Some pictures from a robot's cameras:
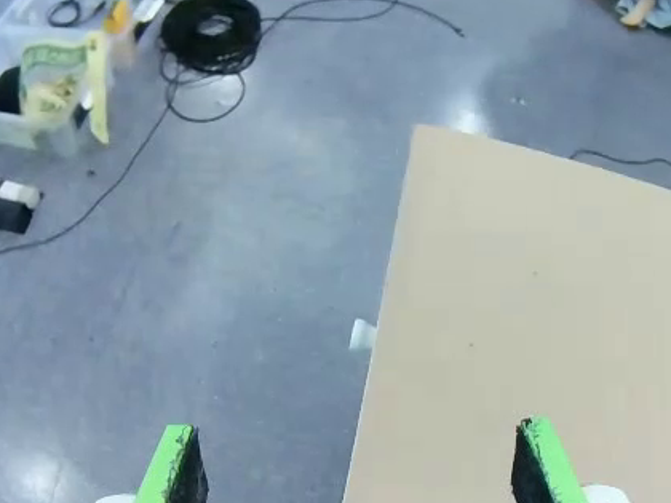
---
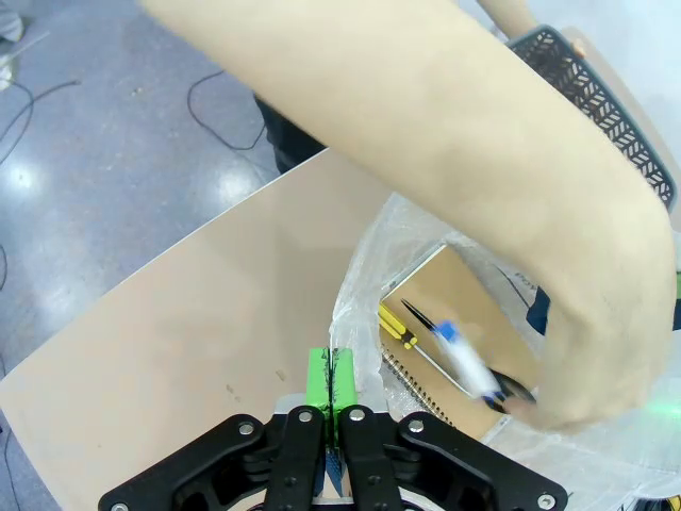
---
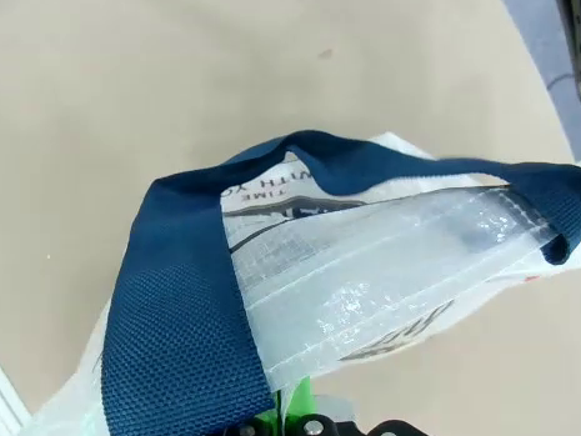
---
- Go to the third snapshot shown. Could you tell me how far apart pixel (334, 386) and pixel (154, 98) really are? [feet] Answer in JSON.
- {"answer_ft": 1.0}
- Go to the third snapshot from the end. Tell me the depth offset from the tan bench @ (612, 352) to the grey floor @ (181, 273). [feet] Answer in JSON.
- {"answer_ft": 3.3}
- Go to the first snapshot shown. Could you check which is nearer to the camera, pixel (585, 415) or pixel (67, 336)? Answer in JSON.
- {"answer": "pixel (585, 415)"}
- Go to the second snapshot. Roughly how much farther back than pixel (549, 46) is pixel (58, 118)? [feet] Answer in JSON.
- {"answer_ft": 3.0}
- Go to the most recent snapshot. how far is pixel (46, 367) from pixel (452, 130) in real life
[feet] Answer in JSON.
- {"answer_ft": 1.5}
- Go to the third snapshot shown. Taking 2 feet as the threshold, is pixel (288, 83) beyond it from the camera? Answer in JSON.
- {"answer": false}
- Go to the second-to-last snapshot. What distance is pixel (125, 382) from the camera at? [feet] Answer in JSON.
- {"answer_ft": 1.3}
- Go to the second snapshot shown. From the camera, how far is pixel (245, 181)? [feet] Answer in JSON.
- {"answer_ft": 4.3}
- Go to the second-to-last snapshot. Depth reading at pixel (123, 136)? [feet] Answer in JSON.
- {"answer_ft": 4.3}
